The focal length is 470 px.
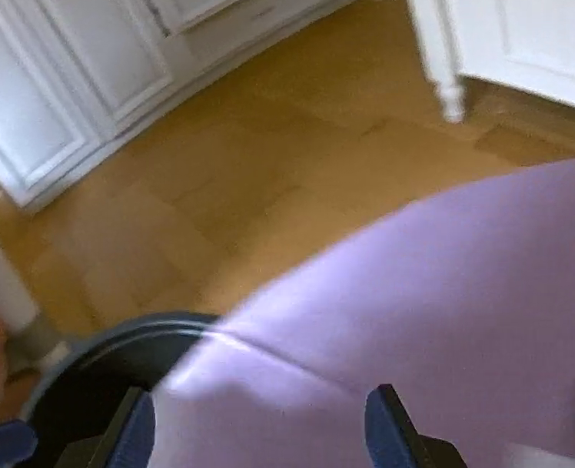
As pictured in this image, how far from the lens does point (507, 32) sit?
94.5cm

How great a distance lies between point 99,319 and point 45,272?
0.43m

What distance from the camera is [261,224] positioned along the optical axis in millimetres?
1207

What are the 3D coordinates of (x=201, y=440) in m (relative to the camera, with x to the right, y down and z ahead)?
(-0.037, 0.090, 0.191)

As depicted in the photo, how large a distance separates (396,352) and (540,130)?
1.16 meters

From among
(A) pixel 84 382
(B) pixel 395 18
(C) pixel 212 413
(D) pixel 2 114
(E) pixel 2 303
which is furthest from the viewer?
(B) pixel 395 18

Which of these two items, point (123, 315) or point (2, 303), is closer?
point (2, 303)

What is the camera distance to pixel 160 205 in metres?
1.45

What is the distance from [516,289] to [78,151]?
1.90 meters

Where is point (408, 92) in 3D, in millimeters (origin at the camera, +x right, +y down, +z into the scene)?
(389, -457, 1451)

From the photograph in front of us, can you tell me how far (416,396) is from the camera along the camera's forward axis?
0.18m

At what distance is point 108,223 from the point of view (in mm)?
1489

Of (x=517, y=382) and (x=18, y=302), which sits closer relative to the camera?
(x=517, y=382)

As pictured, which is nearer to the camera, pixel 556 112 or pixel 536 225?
pixel 536 225

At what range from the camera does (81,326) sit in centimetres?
115.9

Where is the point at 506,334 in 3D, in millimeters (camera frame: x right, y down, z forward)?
(94, 40, 183)

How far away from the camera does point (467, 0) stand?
970 mm

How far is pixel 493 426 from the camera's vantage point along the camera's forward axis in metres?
0.16

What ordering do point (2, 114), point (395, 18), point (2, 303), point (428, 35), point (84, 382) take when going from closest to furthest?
point (84, 382), point (2, 303), point (428, 35), point (2, 114), point (395, 18)

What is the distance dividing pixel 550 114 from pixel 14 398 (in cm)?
150.7

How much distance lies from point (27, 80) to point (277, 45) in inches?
45.29

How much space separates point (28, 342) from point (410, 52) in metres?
1.57

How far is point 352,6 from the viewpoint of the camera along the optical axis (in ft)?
7.47
